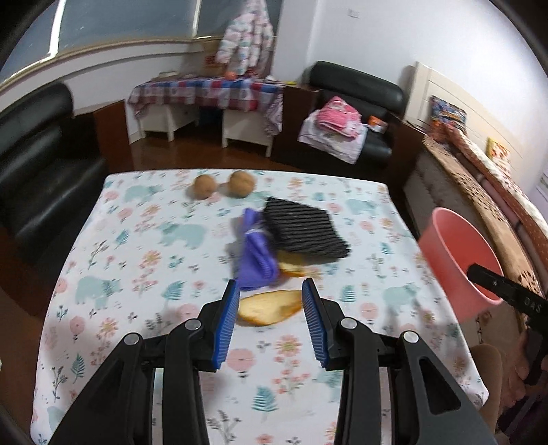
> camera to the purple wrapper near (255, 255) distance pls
20.3 centimetres.
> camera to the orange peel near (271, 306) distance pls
17.7 centimetres.
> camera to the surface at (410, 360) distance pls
5.1 centimetres.
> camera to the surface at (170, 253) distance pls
21.6 centimetres.
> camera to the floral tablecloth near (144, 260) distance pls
20.2 centimetres.
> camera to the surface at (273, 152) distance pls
136.6 centimetres.
